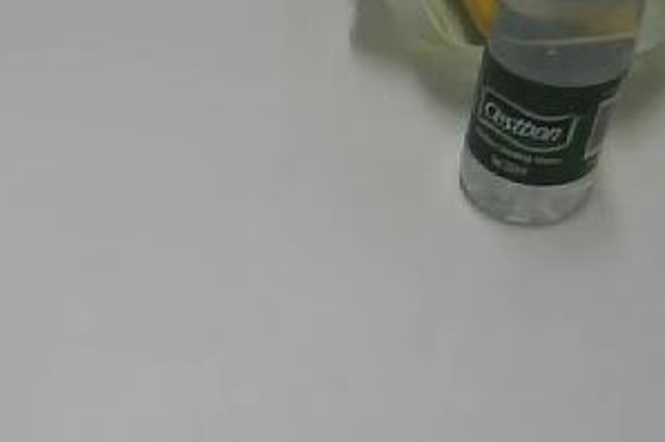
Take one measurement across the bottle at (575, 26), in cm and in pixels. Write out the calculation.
Physical span ≈ 5.5 cm
Edge pixels: (496, 8), (635, 40)
Apparent span = √((635 - 496)² + (40 - 8)²) = 143 px
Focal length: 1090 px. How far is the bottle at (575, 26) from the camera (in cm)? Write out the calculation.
Distance = focal length × physical span / apparent span = 1090 × 5.5 / 143 = 41.9 cm
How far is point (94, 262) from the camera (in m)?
0.48
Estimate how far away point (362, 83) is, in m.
0.56
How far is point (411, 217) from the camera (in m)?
0.50
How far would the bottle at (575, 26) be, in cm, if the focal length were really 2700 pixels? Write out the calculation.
Distance = focal length × physical span / apparent span = 2700 × 5.5 / 143 = 103.8 cm
